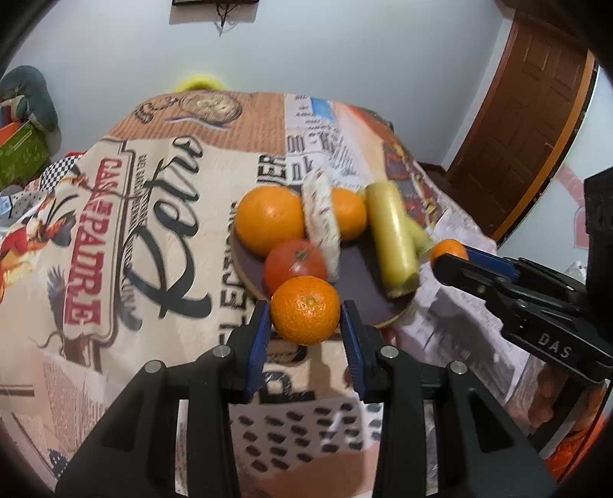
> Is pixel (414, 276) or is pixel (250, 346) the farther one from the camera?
pixel (414, 276)
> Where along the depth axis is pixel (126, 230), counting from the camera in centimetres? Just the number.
19.7
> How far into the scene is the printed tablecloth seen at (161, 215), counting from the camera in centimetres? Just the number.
20.8
